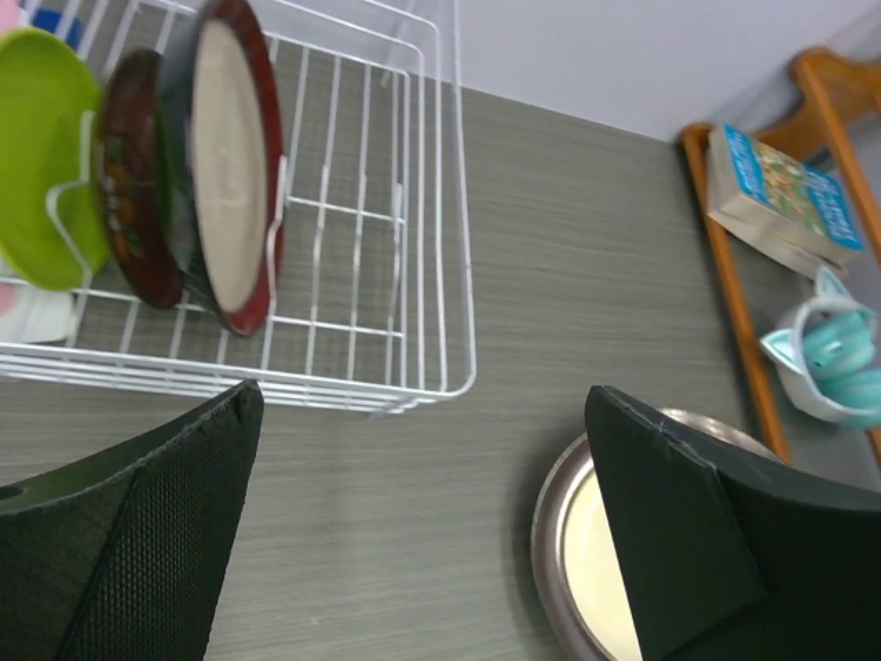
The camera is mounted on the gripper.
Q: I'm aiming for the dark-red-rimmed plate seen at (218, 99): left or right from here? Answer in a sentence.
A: Measured against the claw, the dark-red-rimmed plate seen at (218, 99) lies left.
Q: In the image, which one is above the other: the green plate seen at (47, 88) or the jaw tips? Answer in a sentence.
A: In the image, the green plate seen at (47, 88) is above the jaw tips.
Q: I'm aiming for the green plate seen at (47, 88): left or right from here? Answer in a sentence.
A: Measured against the claw, the green plate seen at (47, 88) lies left.
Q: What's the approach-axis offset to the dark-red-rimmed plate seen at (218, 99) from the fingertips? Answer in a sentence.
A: Measured along the approach axis, the fingertips are short of the dark-red-rimmed plate seen at (218, 99) by 8.8 inches.
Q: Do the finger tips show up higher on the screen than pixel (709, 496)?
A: Yes.
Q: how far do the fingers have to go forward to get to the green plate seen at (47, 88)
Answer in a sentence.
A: The axial distance from the jaws to the green plate seen at (47, 88) is 9.0 inches.
